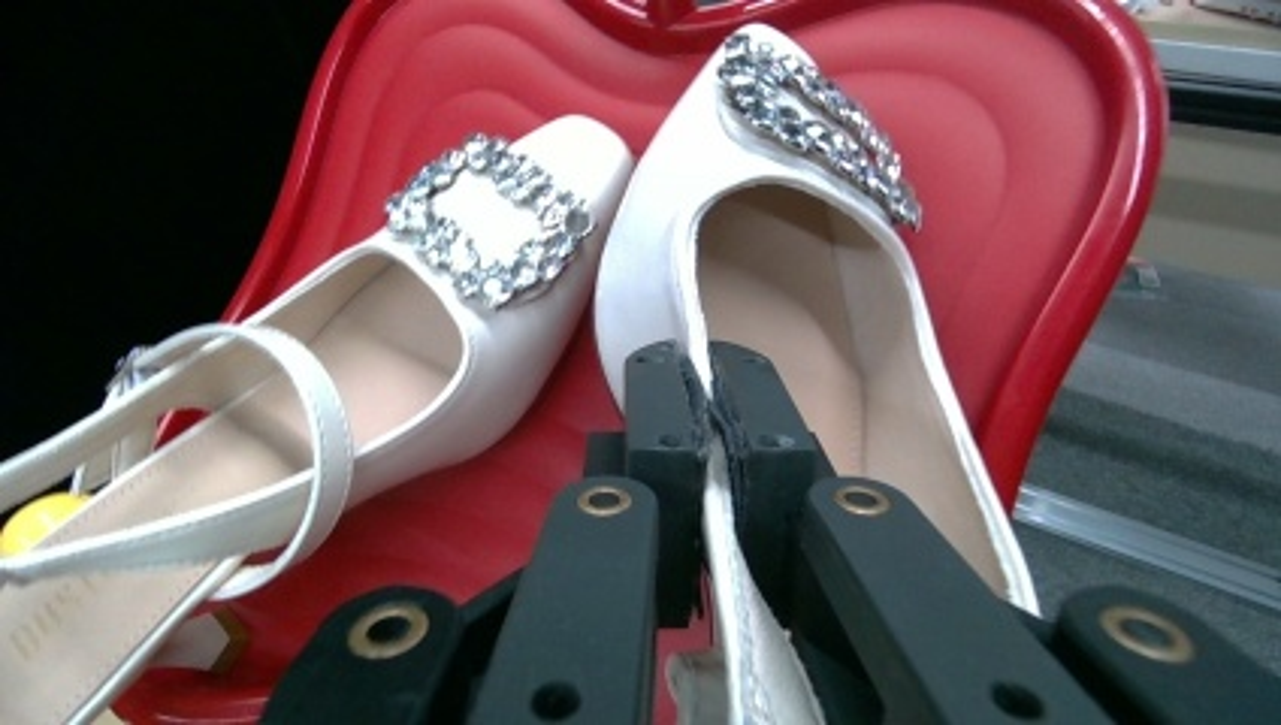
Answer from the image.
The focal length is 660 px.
width across the jewelled buckle at pixel (x=496, y=282) (centimetres)	3.9
depth of the jewelled buckle at pixel (x=496, y=282) (centimetres)	17.1
the red tray depth value (centimetres)	18.1
measured distance the red tray at pixel (x=1010, y=92) to the shoe at pixel (x=412, y=339) (centimetres)	18.9
